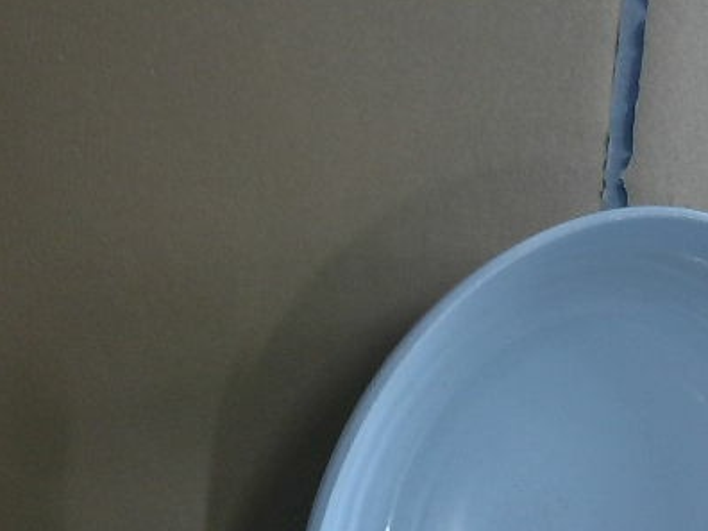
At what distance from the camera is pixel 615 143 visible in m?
0.241

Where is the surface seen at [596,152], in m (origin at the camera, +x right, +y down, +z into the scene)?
(0.070, -0.033, 0.238)

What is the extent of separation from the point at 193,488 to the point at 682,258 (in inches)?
5.68

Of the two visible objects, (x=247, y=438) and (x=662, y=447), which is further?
(x=662, y=447)

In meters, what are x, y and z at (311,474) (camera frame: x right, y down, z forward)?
(-0.010, 0.052, 0.206)

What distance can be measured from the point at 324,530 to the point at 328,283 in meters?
0.060

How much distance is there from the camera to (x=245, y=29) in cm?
20.0

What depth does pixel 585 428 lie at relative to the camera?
23.3cm

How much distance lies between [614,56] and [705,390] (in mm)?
106

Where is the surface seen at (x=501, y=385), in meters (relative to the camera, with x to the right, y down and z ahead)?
(0.039, 0.032, 0.219)

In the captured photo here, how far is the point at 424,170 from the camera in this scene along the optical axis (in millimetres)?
218

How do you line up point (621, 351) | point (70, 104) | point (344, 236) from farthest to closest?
1. point (621, 351)
2. point (344, 236)
3. point (70, 104)

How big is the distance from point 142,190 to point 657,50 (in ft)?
0.512

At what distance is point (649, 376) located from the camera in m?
0.241

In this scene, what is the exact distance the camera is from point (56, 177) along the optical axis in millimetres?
184

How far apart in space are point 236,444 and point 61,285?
0.176 ft

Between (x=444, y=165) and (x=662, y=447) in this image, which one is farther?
(x=662, y=447)

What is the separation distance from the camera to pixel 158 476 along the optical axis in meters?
0.192

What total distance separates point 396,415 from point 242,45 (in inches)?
3.68

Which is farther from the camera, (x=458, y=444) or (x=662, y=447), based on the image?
(x=662, y=447)

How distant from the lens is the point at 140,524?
0.191m

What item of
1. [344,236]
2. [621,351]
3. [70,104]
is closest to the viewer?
[70,104]

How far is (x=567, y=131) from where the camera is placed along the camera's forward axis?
23.5 centimetres
